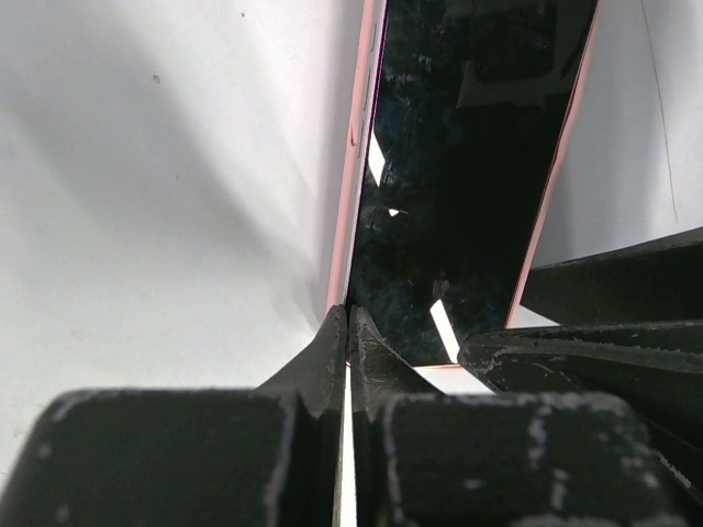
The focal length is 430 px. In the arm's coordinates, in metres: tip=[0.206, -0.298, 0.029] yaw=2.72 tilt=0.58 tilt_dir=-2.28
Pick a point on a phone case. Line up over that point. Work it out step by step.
Phone case: pixel (349, 165)
Spot straight below the gripper: (342, 300)
Gap right in the picture ≈ 0.004 m
Gap up in the picture ≈ 0.049 m
Picture right, in the arm's axes = (cos(yaw), sin(yaw)) = (cos(2.72), sin(2.72)) = (-0.912, 0.409)
Picture up, in the arm's axes = (-sin(yaw), cos(yaw)) = (-0.409, -0.912)
Move = gap right × picture right + gap up × picture up = 0.004 × (-0.912, 0.409) + 0.049 × (-0.409, -0.912) = (-0.024, -0.043) m
Target = tip + move = (0.206, -0.298) + (-0.024, -0.043) = (0.182, -0.341) m
Distance to move = √((-0.024)² + (-0.043)²) = 0.049 m
Already lined up (within 0.02 m)? 0.049 ≥ 0.02, so no
